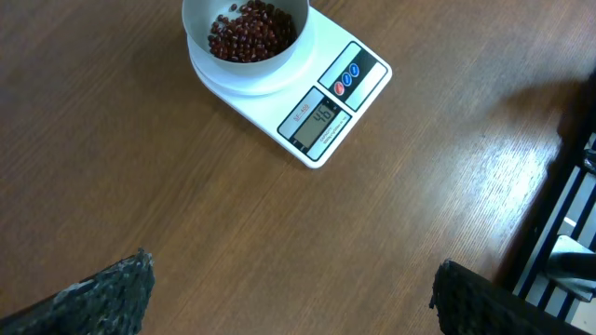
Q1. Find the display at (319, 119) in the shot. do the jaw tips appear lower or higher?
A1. Lower.

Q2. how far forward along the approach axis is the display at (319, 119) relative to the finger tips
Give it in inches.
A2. Approximately 9.9 inches.

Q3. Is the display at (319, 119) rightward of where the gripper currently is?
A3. Yes.

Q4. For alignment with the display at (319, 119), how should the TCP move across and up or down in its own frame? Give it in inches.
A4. 0.9 inches to the right, 1.0 inches down.

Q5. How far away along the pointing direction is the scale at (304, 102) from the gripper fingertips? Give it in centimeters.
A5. Approximately 26.0 centimeters.

